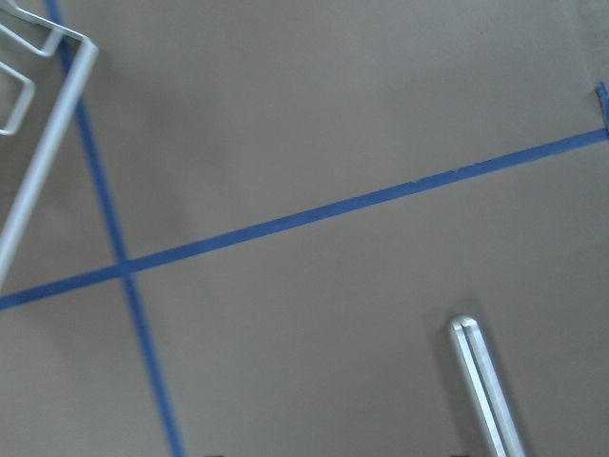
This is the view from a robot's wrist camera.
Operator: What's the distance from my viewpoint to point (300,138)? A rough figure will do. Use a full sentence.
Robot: Measured from the camera, point (300,138) is 15 inches away.
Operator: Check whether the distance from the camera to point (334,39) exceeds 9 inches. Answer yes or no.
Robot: yes
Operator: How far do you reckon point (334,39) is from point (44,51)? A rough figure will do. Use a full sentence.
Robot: The real-world distance between point (334,39) and point (44,51) is approximately 10 inches.
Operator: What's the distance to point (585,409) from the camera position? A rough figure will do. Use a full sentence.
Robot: The camera is separated from point (585,409) by 14 inches.
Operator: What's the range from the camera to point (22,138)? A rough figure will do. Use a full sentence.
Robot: Point (22,138) is at a depth of 15 inches.
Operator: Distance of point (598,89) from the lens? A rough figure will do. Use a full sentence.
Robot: The distance between the lens and point (598,89) is 15 inches.
